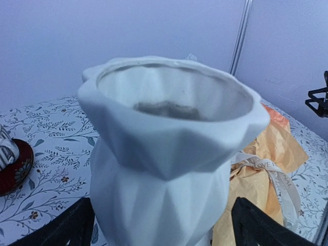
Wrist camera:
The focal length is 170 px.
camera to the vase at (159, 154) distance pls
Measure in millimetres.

Its depth is about 43 mm.

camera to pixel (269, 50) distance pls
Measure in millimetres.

Its depth is about 701 mm.

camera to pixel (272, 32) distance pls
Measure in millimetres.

Its depth is about 656 mm.

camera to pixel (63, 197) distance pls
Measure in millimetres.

Its depth is about 243 mm.

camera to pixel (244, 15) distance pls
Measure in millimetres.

Its depth is about 733 mm.

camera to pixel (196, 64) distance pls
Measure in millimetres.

Its depth is about 88 mm.

